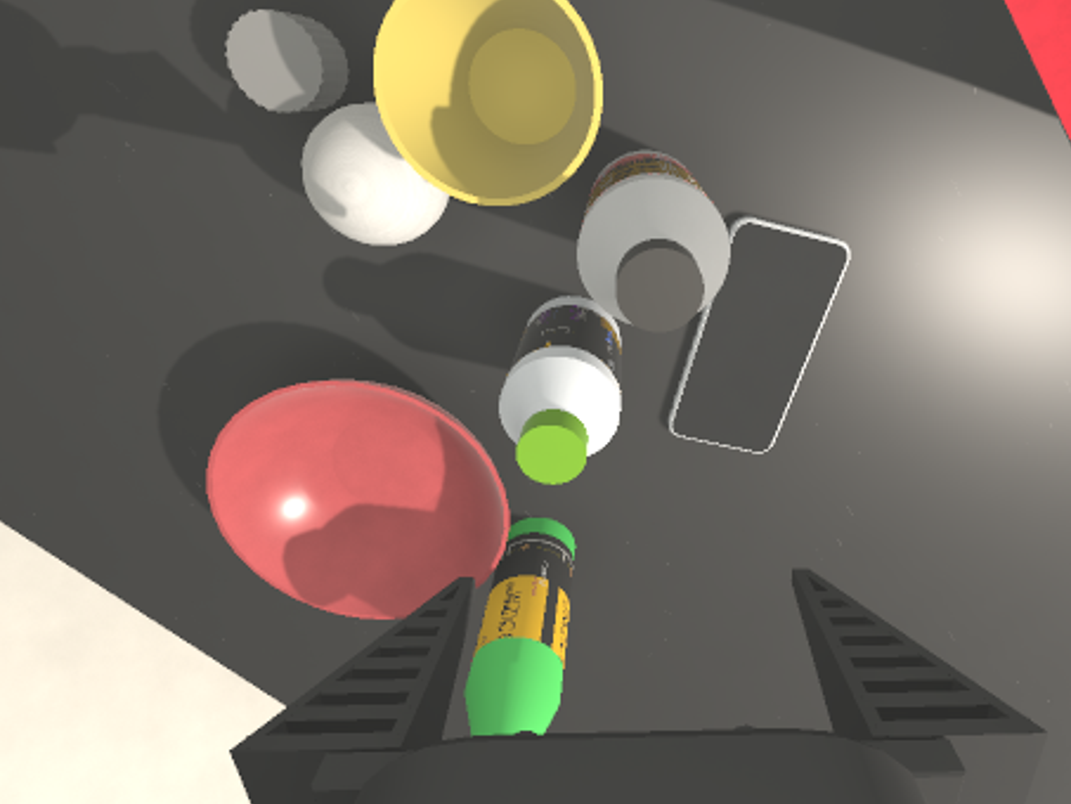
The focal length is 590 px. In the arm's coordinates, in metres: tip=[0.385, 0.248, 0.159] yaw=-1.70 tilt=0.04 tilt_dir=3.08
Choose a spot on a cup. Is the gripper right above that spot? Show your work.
Cup: pixel (488, 81)
Where the gripper would land: (626, 292)
Offset right in the picture ≈ -0.066 m
Offset up in the picture ≈ 0.115 m
Picture right, in the arm's axes = (cos(yaw), sin(yaw)) = (cos(-1.70), sin(-1.70)) = (-0.129, -0.992)
Picture up, in the arm's axes = (-sin(yaw), cos(yaw)) = (0.992, -0.129)
Move = offset right × picture right + offset up × picture up = -0.066 × (-0.129, -0.992) + 0.115 × (0.992, -0.129) = (0.123, 0.051) m
New position = tip + move = (0.385, 0.248) + (0.123, 0.051) = (0.508, 0.299) m
Distance to move = √(0.123² + 0.051²) = 0.133 m
Lined up (within 0.02 m)? 0.133 ≥ 0.02, so no
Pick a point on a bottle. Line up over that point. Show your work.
Bottle: pixel (563, 388)
Where the gripper would land: (626, 292)
Offset right in the picture ≈ -0.029 m
Offset up in the picture ≈ -0.012 m
Picture right, in the arm's axes = (cos(yaw), sin(yaw)) = (cos(-1.70), sin(-1.70)) = (-0.129, -0.992)
Picture up, in the arm's axes = (-sin(yaw), cos(yaw)) = (0.992, -0.129)
Move = offset right × picture right + offset up × picture up = -0.029 × (-0.129, -0.992) + (-0.012) × (0.992, -0.129) = (-0.008, 0.030) m
New position = tip + move = (0.385, 0.248) + (-0.008, 0.030) = (0.377, 0.278) m
Distance to move = √((-0.008)² + 0.030²) = 0.031 m
Lined up to begin with (within 0.02 m)? 0.031 ≥ 0.02, so no
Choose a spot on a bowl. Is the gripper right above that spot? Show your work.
Bowl: pixel (355, 497)
Where the gripper would land: (626, 292)
Offset right in the picture ≈ -0.187 m
Offset up in the picture ≈ -0.141 m
Picture right, in the arm's axes = (cos(yaw), sin(yaw)) = (cos(-1.70), sin(-1.70)) = (-0.129, -0.992)
Picture up, in the arm's axes = (-sin(yaw), cos(yaw)) = (0.992, -0.129)
Move = offset right × picture right + offset up × picture up = -0.187 × (-0.129, -0.992) + (-0.141) × (0.992, -0.129) = (-0.116, 0.204) m
New position = tip + move = (0.385, 0.248) + (-0.116, 0.204) = (0.269, 0.452) m
Distance to move = √((-0.116)² + 0.204²) = 0.235 m
Lined up (within 0.02 m)? 0.235 ≥ 0.02, so no
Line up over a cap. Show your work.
Cap: pixel (287, 62)
Where the gripper would land: (626, 292)
Offset right in the picture ≈ -0.154 m
Offset up in the picture ≈ 0.126 m
Picture right, in the arm's axes = (cos(yaw), sin(yaw)) = (cos(-1.70), sin(-1.70)) = (-0.129, -0.992)
Picture up, in the arm's axes = (-sin(yaw), cos(yaw)) = (0.992, -0.129)
Move = offset right × picture right + offset up × picture up = -0.154 × (-0.129, -0.992) + 0.126 × (0.992, -0.129) = (0.145, 0.137) m
New position = tip + move = (0.385, 0.248) + (0.145, 0.137) = (0.530, 0.385) m
Distance to move = √(0.145² + 0.137²) = 0.199 m
Lined up to begin with (within 0.02 m)? 0.199 ≥ 0.02, so no
